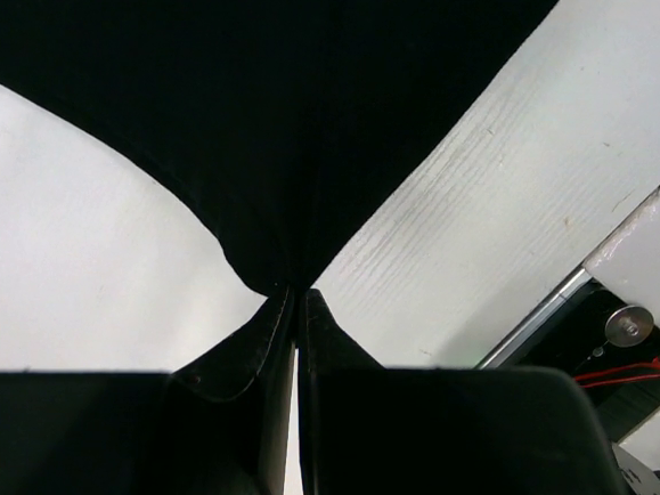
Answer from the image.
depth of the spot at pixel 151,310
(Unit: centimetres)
29.2 centimetres
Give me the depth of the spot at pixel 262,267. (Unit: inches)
10.7 inches
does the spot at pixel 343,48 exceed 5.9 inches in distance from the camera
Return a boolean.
true
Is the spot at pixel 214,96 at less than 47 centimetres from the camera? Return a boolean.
true
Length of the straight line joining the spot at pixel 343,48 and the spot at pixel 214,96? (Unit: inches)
2.9 inches
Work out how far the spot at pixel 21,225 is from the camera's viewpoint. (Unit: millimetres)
272 millimetres
